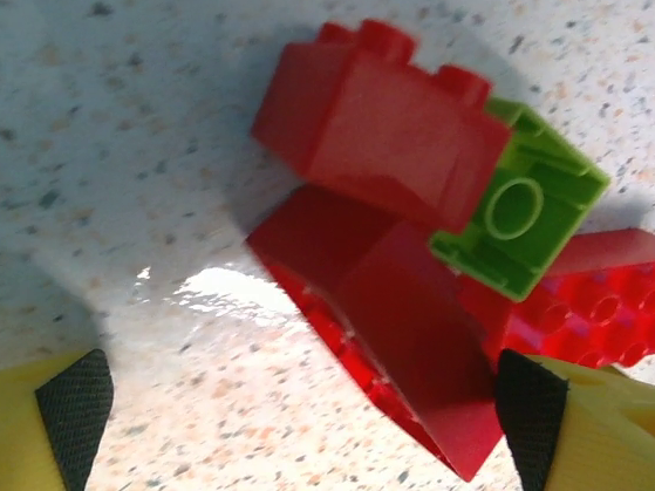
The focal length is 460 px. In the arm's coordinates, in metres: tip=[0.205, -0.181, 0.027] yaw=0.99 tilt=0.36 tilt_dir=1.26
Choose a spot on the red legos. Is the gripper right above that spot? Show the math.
Red legos: at (379, 140)
Where the gripper would land: (276, 325)
Error right in the picture ≈ 0.007 m
Error up in the picture ≈ 0.051 m
Picture right, in the arm's axes = (cos(yaw), sin(yaw)) = (cos(0.99), sin(0.99)) = (0.549, 0.836)
Picture up, in the arm's axes = (-sin(yaw), cos(yaw)) = (-0.836, 0.549)
Move = error right × picture right + error up × picture up = 0.007 × (0.549, 0.836) + 0.051 × (-0.836, 0.549) = (-0.039, 0.034) m
New position = tip + move = (0.205, -0.181) + (-0.039, 0.034) = (0.166, -0.147) m
Length of the move = √((-0.039)² + 0.034²) = 0.052 m
Lined up (within 0.02 m)? 0.052 ≥ 0.02, so no
